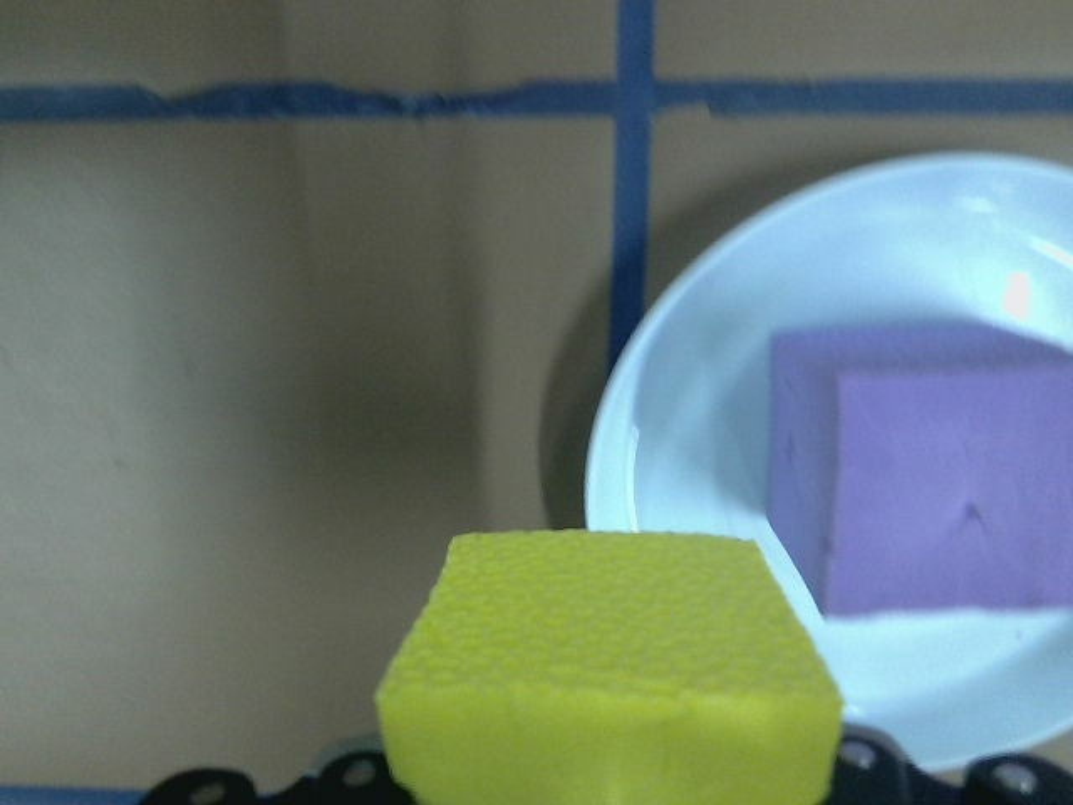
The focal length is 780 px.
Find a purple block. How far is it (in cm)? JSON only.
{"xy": [922, 462], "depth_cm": 18.4}
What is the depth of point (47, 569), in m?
0.262
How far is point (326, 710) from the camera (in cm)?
27.4
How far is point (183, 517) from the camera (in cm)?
25.5
